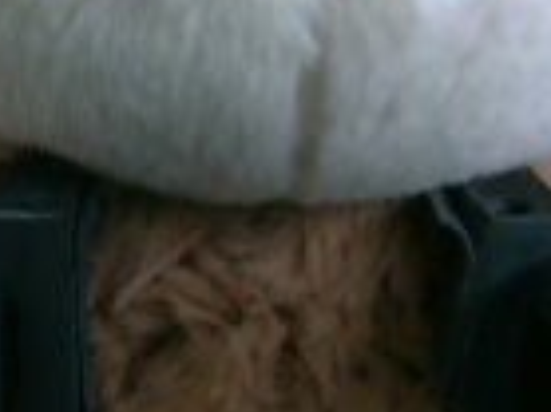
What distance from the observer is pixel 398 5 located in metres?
0.064

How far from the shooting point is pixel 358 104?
0.067 m

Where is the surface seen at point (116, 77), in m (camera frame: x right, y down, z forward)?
(-0.013, -0.010, 0.066)

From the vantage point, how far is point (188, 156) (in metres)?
0.071

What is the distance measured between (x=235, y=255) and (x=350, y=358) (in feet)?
0.050

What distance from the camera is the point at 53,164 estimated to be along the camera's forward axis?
0.265 ft

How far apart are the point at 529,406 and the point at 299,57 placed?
0.131 feet

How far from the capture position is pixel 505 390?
0.277 ft

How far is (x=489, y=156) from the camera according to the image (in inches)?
2.90

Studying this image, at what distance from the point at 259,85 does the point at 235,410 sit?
35 mm

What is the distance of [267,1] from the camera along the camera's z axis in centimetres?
6.4

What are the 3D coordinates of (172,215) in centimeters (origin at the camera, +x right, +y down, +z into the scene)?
(-1.1, 0.1, 8.6)

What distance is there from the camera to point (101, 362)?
0.086m

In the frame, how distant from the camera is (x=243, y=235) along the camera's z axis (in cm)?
8.7

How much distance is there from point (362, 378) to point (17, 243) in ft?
0.121

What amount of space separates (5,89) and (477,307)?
0.151 ft

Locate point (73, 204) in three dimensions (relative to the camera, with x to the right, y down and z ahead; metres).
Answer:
(-0.018, 0.000, 0.077)
